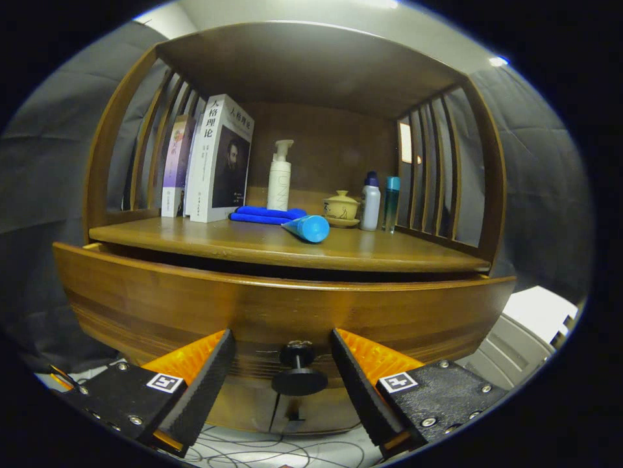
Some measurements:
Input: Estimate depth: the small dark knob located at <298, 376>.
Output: 99 mm
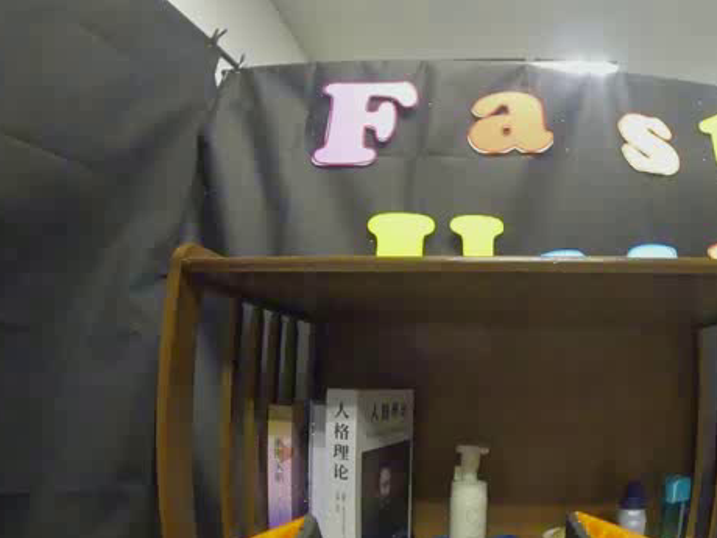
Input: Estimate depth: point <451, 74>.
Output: 1391 mm
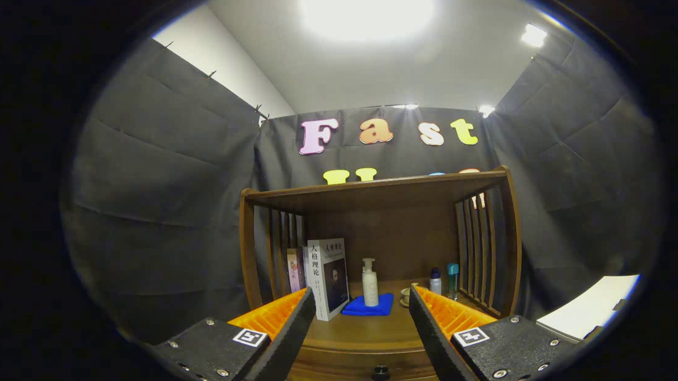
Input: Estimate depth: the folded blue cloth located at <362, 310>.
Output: 458 mm
